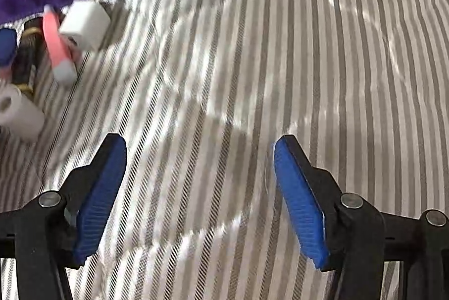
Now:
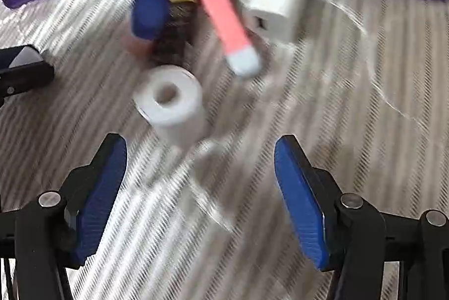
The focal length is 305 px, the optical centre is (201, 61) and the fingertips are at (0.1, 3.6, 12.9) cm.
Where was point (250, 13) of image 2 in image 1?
[63, 35]
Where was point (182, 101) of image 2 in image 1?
[11, 107]
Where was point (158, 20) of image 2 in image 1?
[8, 52]
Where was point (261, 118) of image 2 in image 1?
[75, 116]
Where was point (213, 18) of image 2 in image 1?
[46, 43]
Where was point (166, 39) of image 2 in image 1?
[19, 65]
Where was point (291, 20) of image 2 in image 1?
[93, 35]
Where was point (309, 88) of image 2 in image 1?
[107, 86]
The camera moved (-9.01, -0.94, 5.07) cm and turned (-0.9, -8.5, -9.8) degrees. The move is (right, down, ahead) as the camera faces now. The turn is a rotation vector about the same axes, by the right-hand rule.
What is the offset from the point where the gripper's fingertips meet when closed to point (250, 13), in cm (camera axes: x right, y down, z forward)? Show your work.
Match in image 1: (63, 35)
Lens distortion: too large to triangulate
Depth by eye ≈ 16.2 cm
Right of the camera = (x - centre x) · depth / focal length = (250 - 201) · 16.2 / 305 = 2.6 cm
Down from the camera = (y - centre y) · depth / focal length = (13 - 61) · 16.2 / 305 = -2.5 cm
From the fingertips = (right, down, depth) - fingertips = (2.6, -2.5, 16.2) - (0.1, 3.6, 12.9) = (2.5, -6.1, 3.3) cm
Is that point where the fingertips would close? no
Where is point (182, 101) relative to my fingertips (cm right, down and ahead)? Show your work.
Match in image 1: (11, 107)
Lens distortion: too large to triangulate
Depth by eye ≈ 13.3 cm
Right of the camera = (x - centre x) · depth / focal length = (182 - 201) · 13.3 / 305 = -0.8 cm
Down from the camera = (y - centre y) · depth / focal length = (101 - 61) · 13.3 / 305 = 1.7 cm
From the fingertips = (right, down, depth) - fingertips = (-0.8, 1.7, 13.3) - (0.1, 3.6, 12.9) = (-0.9, -1.9, 0.4) cm
Is that point where the fingertips would close? maybe
